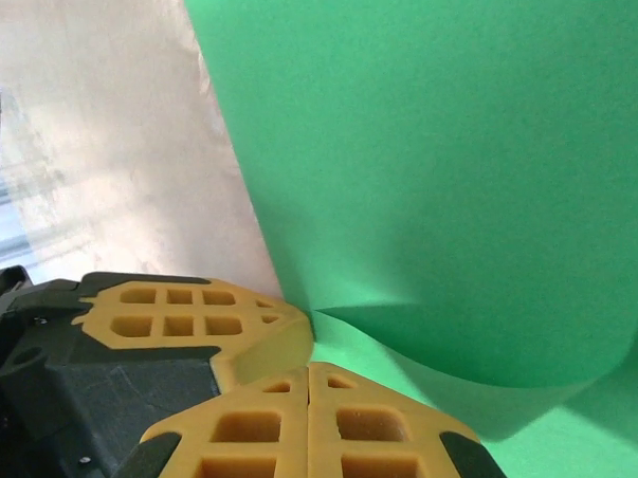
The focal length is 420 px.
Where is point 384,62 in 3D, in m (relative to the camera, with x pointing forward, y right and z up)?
(0.083, 0.013, 0.035)

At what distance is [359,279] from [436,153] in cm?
4.2

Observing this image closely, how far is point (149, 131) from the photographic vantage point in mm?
166

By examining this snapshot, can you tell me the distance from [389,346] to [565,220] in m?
0.06

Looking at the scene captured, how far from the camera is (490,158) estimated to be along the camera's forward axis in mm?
76

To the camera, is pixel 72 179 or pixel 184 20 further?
pixel 72 179

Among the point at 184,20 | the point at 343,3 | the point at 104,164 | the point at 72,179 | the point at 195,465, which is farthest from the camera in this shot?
the point at 72,179

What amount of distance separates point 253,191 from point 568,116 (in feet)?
0.29

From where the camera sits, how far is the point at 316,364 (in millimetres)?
91

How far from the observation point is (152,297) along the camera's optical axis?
13.1 cm

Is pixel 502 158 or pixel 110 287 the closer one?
pixel 502 158

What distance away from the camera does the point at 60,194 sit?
0.31m

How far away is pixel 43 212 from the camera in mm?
385

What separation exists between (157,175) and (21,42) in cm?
15.7

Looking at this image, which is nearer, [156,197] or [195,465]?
[195,465]

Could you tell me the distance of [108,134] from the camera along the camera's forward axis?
0.20 meters

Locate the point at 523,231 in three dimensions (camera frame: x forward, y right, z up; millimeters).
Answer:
(77, 37, 1)

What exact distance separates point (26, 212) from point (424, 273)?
1.654 feet

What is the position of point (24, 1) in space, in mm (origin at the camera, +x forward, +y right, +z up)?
(213, -155, 125)

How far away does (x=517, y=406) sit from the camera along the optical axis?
9.1cm

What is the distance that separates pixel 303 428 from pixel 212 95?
10.2cm

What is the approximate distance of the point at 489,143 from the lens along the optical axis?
7.5 centimetres

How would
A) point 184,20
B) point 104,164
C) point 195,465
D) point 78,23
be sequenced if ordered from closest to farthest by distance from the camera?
point 195,465, point 184,20, point 78,23, point 104,164
